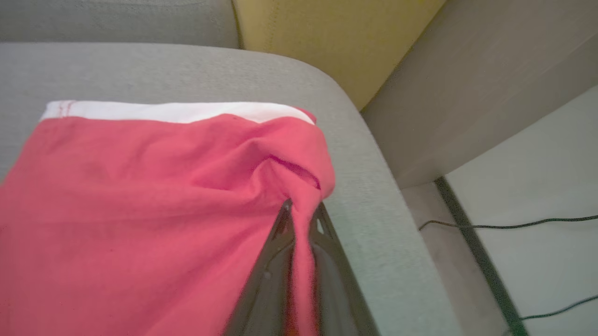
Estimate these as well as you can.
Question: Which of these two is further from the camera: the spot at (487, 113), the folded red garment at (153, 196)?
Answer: the spot at (487, 113)

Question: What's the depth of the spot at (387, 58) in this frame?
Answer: 42.3 cm

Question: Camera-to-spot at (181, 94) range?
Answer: 19.0 cm

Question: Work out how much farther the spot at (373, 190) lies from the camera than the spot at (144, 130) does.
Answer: 5.7 cm

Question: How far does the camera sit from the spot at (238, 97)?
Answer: 20.8 cm

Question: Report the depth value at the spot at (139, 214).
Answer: 12.7 cm

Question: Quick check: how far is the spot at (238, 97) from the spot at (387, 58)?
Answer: 34.5 cm

